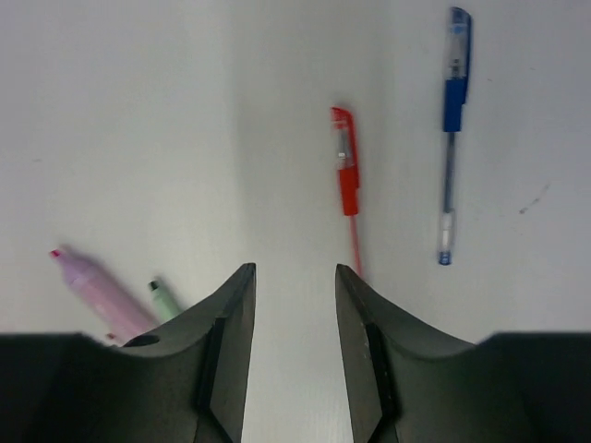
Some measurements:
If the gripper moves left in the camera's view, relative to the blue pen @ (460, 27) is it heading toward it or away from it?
Away from it
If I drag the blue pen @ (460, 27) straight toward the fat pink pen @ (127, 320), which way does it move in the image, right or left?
Left
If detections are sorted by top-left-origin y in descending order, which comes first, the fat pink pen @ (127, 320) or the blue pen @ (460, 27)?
The fat pink pen
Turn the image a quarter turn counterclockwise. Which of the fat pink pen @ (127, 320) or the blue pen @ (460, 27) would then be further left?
The blue pen
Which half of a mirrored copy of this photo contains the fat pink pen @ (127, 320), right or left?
Right
